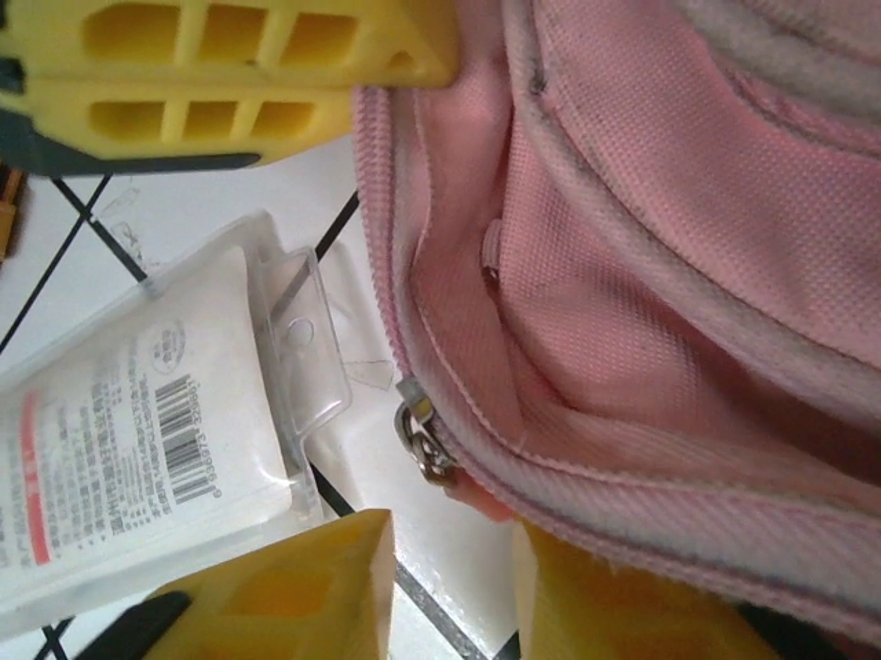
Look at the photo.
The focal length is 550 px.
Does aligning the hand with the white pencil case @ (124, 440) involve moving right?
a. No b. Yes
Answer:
a
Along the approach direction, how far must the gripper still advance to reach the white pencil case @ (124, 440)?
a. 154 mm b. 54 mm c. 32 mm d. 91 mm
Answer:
b
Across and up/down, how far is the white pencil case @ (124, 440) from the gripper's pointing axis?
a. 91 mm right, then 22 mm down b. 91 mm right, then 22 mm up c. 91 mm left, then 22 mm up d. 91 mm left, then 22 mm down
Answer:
d
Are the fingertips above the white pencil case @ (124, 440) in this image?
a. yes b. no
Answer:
b
